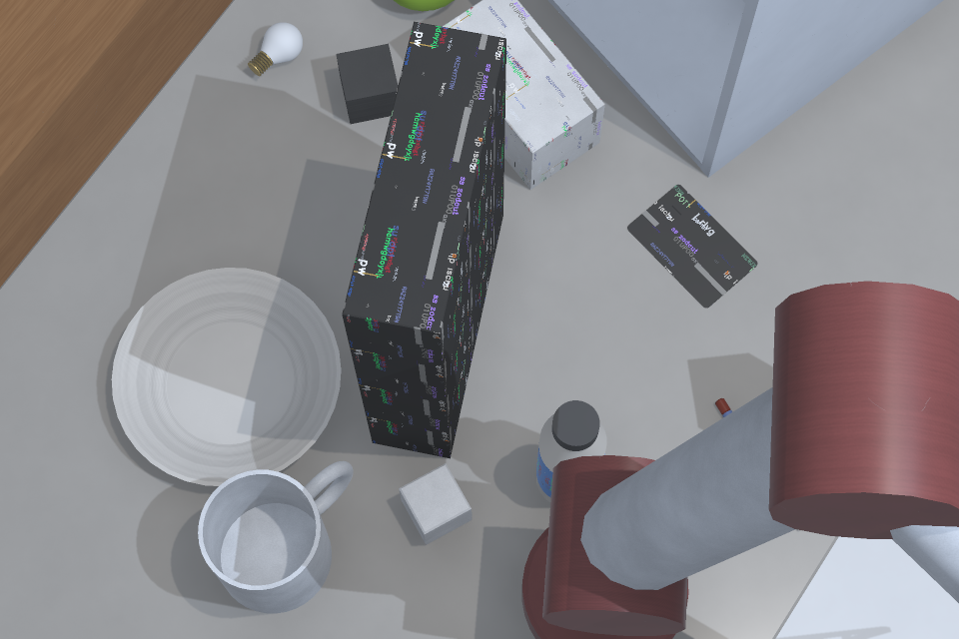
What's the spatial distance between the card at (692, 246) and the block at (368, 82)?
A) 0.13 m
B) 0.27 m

B) 0.27 m

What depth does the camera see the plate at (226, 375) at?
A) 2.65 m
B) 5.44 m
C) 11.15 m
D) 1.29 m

D) 1.29 m

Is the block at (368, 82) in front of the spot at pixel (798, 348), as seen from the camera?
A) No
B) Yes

A) No

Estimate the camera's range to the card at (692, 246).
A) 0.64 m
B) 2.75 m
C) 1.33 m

C) 1.33 m

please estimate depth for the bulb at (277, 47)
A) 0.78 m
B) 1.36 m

B) 1.36 m

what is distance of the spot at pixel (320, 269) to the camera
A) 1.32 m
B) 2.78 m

A) 1.32 m

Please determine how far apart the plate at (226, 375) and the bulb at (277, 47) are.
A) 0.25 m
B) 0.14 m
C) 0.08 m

A) 0.25 m

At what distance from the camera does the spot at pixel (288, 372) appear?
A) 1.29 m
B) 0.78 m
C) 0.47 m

A) 1.29 m

